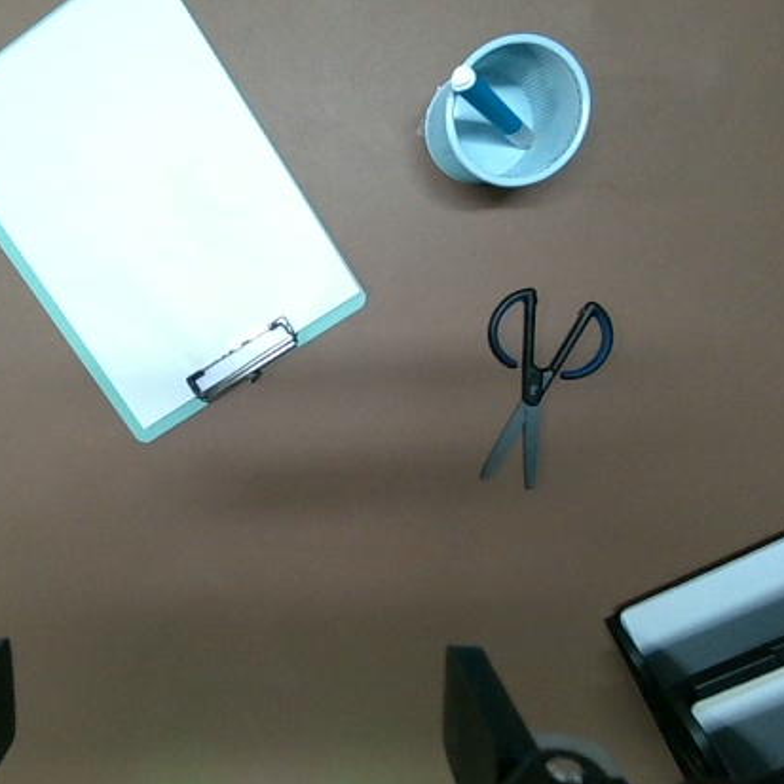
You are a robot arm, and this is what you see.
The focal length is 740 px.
| the blue marker at (492, 105) alignment move from the gripper axis | Right: 0.149 m; up: 0.211 m |
| the blue marker at (492, 105) approach depth from fingertips | 0.334 m |
